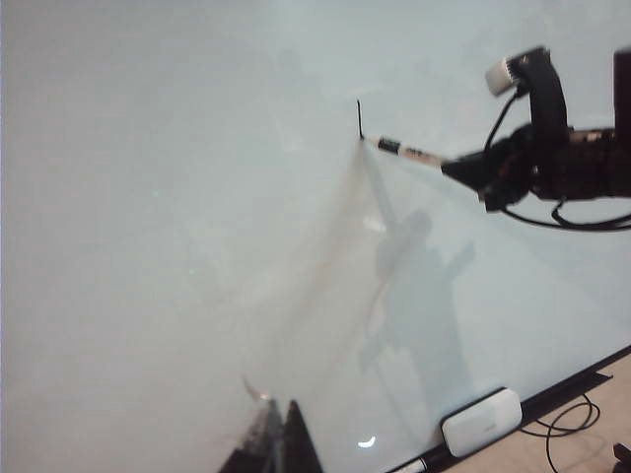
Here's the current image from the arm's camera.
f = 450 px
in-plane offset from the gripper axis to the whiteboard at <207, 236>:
left 13.0cm, down 17.1cm
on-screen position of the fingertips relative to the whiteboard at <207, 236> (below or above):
below
